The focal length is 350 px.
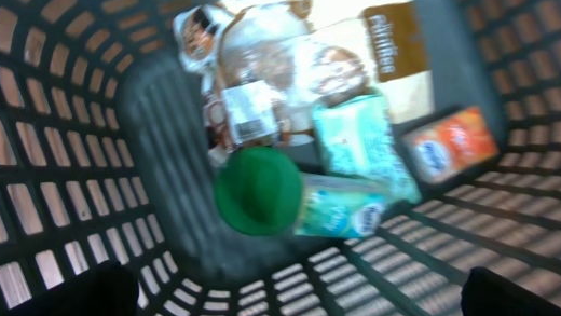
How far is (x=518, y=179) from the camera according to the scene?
29.2 cm

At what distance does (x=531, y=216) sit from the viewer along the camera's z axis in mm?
228

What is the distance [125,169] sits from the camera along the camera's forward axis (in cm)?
29.8

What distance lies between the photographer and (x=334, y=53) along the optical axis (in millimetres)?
322

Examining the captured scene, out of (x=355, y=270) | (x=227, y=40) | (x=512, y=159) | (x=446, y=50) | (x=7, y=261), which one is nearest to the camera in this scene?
(x=7, y=261)

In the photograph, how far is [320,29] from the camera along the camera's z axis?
1.051 ft

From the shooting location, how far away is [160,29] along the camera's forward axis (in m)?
0.305

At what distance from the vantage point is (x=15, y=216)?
17.0cm

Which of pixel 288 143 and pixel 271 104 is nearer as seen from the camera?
pixel 271 104

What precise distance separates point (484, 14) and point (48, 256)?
0.399 meters

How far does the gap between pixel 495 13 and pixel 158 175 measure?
35.4cm

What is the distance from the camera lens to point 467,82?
1.183 ft

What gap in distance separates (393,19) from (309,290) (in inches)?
10.09

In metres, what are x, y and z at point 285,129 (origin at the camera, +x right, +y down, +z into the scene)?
(0.005, -0.026, 0.329)

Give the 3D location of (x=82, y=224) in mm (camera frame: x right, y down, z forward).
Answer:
(-118, 40, 214)

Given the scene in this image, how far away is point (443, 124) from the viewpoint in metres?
0.333

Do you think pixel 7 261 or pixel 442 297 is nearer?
pixel 7 261

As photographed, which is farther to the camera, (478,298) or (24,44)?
(24,44)

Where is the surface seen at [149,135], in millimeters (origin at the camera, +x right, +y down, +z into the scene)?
(-124, -22, 337)

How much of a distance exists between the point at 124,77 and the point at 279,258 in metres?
0.222

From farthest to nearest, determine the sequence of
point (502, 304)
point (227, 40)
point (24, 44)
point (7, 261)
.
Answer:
point (227, 40) > point (24, 44) > point (7, 261) > point (502, 304)

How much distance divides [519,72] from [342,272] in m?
0.251
